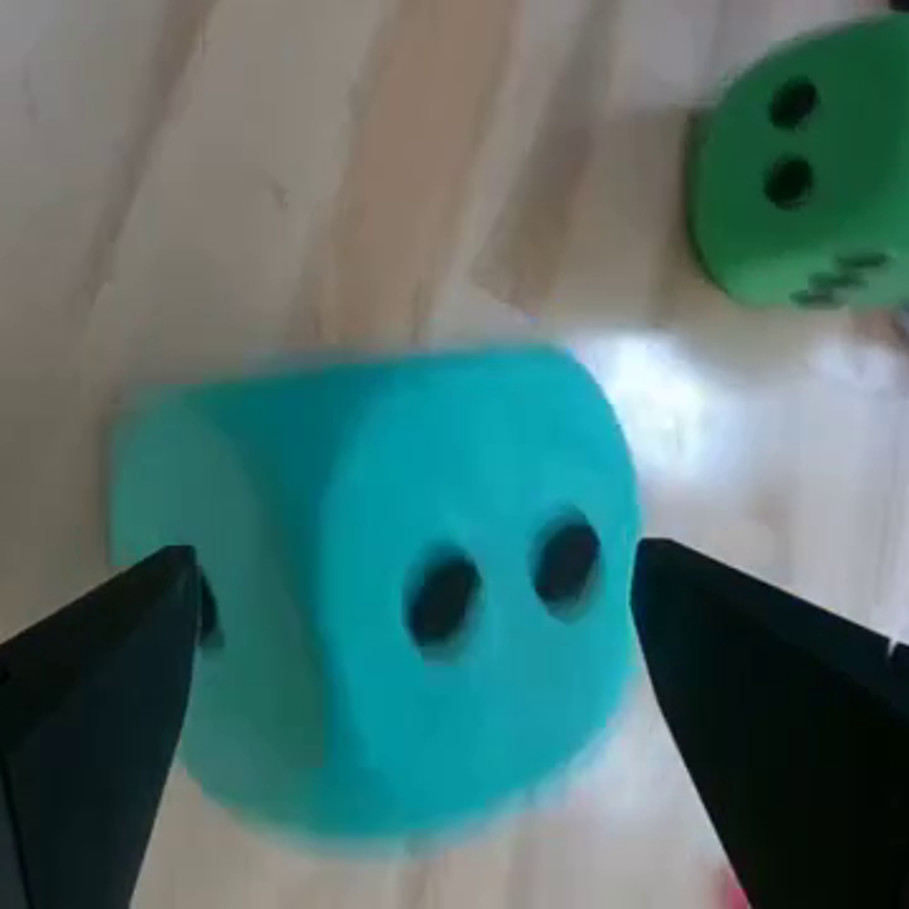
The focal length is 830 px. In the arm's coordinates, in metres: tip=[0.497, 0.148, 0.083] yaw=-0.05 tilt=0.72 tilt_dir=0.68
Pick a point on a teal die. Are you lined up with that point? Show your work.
Teal die: pixel (377, 582)
Spot straight below the gripper: (368, 583)
Offset right in the picture ≈ 0.002 m
Offset up in the picture ≈ 0.000 m
Picture right, in the arm's axes = (cos(yaw), sin(yaw)) = (cos(-0.05), sin(-0.05)) = (0.999, -0.050)
Picture up, in the arm's axes = (-sin(yaw), cos(yaw)) = (0.050, 0.999)
Move = offset right × picture right + offset up × picture up = 0.002 × (0.999, -0.050) + 0.000 × (0.050, 0.999) = (0.002, 0.000) m
New position = tip + move = (0.497, 0.148) + (0.002, 0.000) = (0.499, 0.148) m
Length of the move = √(0.002² + 0.000²) = 0.002 m
Lined up (within 0.02 m)? 0.002 < 0.02, so yes
